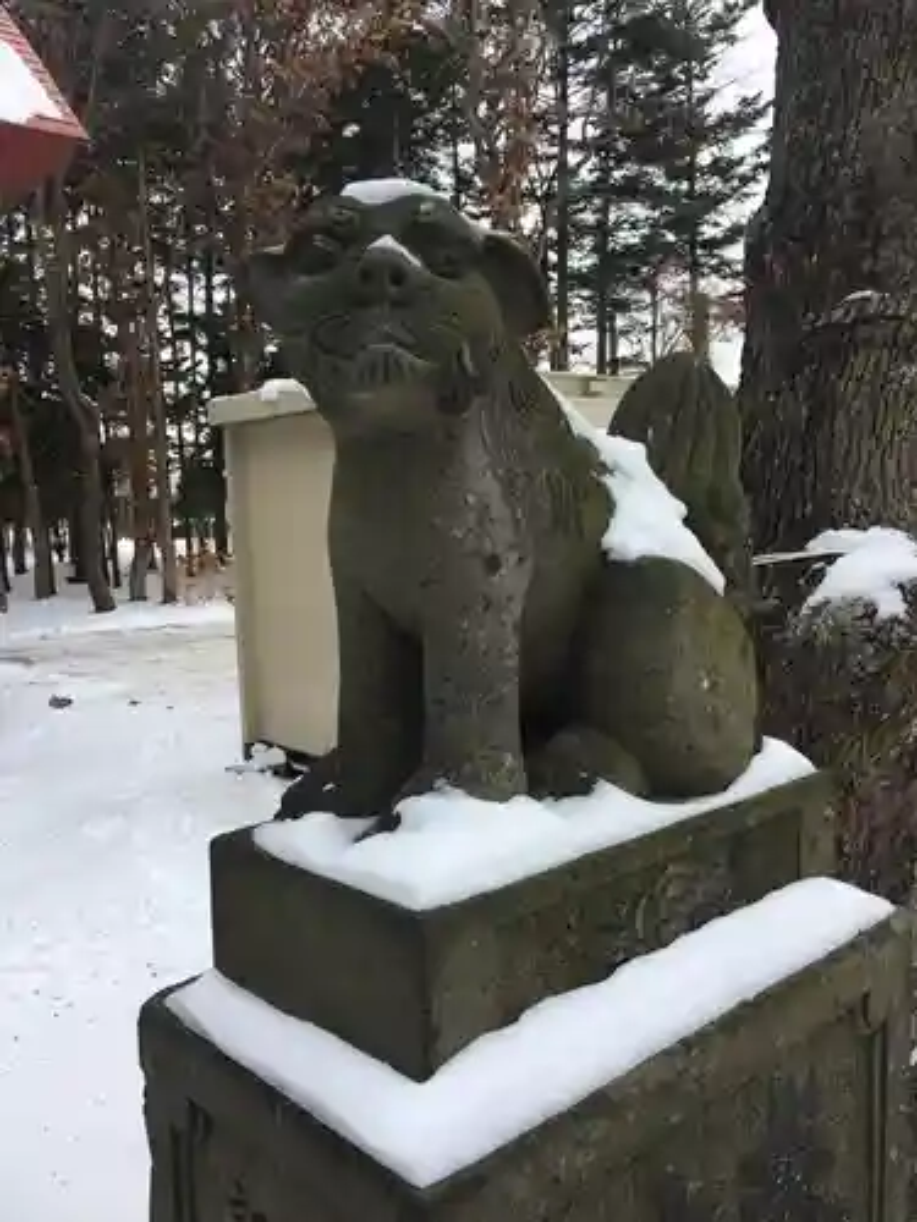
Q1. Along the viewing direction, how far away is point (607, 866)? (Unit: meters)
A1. 2.09 m.

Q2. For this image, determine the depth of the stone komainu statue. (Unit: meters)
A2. Estimated at 2.04 m.

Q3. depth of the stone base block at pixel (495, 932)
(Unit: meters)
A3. 1.98 m, roughly.

